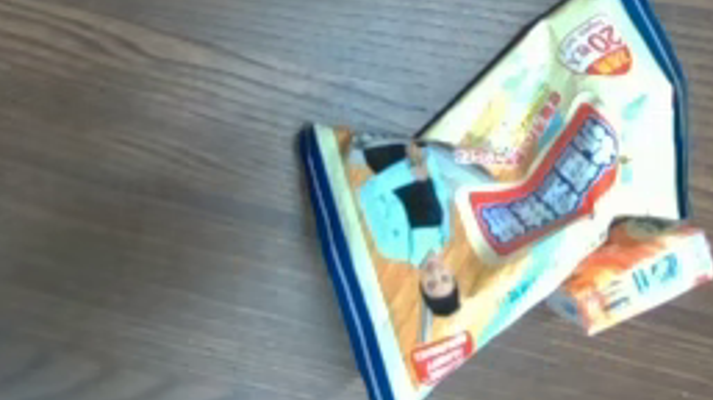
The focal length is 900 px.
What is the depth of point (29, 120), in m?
0.432
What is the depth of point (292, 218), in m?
0.452
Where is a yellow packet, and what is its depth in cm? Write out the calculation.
Pixel: (467, 209)
Opposite edges: (334, 284), (685, 98)
Apparent size = √((685 - 334)² + (284 - 98)²) = 397 px
Real size ≈ 19.8 cm
Depth = focal length × real size / apparent size = 900 × 19.8 / 397 = 44.9 cm
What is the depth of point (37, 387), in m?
0.428
